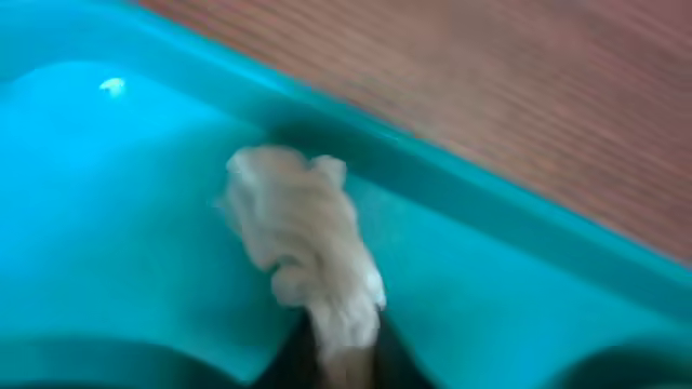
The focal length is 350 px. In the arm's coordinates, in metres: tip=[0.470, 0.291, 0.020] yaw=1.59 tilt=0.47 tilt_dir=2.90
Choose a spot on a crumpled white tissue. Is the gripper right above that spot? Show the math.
Crumpled white tissue: at (303, 243)
Where the gripper would land: (342, 321)
Gap right in the image ≈ -0.011 m
Gap up in the image ≈ 0.020 m
Image right, in the arm's axes = (cos(yaw), sin(yaw)) = (cos(1.59), sin(1.59)) = (-0.019, 1.000)
Image up, in the arm's axes = (-sin(yaw), cos(yaw)) = (-1.000, -0.019)
Move = gap right × image right + gap up × image up = -0.011 × (-0.019, 1.000) + 0.020 × (-1.000, -0.019) = (-0.020, -0.011) m
Target = tip + move = (0.470, 0.291) + (-0.020, -0.011) = (0.450, 0.280) m
Length of the move = √((-0.020)² + (-0.011)²) = 0.023 m
Lined up (within 0.02 m)? 0.023 ≥ 0.02, so no
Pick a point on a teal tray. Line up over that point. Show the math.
Teal tray: at (108, 216)
Where the gripper would land: (342, 321)
Gap right in the image ≈ -0.073 m
Gap up in the image ≈ 0.026 m
Image right, in the arm's axes = (cos(yaw), sin(yaw)) = (cos(1.59), sin(1.59)) = (-0.019, 1.000)
Image up, in the arm's axes = (-sin(yaw), cos(yaw)) = (-1.000, -0.019)
Move = gap right × image right + gap up × image up = -0.073 × (-0.019, 1.000) + 0.026 × (-1.000, -0.019) = (-0.025, -0.073) m
Target = tip + move = (0.470, 0.291) + (-0.025, -0.073) = (0.445, 0.218) m
Length of the move = √((-0.025)² + (-0.073)²) = 0.077 m
Lined up before the move (within 0.02 m)? 0.077 ≥ 0.02, so no
